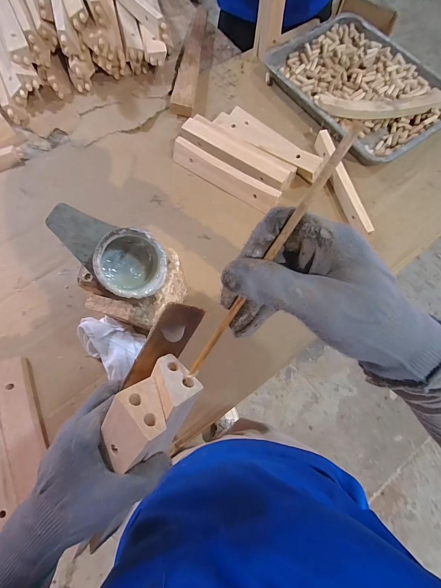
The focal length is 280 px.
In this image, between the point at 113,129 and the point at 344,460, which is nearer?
the point at 113,129

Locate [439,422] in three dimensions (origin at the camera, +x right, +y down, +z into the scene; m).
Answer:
(0.156, 0.092, 0.204)

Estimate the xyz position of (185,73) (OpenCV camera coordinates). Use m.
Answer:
(-0.081, -0.510, 0.659)

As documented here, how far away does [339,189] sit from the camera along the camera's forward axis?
0.578 meters

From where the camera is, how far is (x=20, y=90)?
2.035 feet

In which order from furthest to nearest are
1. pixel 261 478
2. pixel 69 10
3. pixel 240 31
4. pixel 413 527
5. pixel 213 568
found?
pixel 413 527
pixel 240 31
pixel 69 10
pixel 261 478
pixel 213 568

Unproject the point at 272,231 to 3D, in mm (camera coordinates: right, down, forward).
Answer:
(29, -35, 159)

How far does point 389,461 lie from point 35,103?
163.2 centimetres

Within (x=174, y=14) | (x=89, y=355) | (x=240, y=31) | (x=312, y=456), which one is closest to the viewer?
(x=312, y=456)

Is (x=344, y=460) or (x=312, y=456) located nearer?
(x=312, y=456)

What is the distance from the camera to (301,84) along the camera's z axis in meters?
0.682

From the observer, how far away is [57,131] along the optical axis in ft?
2.084

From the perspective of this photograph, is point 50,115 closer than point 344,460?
Yes

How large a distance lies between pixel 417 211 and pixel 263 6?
0.555 meters

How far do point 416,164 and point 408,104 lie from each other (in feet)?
0.425

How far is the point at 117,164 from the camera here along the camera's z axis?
0.611 metres

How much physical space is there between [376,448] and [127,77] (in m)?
1.500

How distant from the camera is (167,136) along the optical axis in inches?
24.82

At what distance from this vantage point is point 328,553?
0.667 ft

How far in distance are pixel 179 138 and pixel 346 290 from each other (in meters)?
0.571

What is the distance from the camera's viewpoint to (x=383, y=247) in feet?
1.832

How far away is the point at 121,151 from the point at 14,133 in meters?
0.245

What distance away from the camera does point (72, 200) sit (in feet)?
1.913
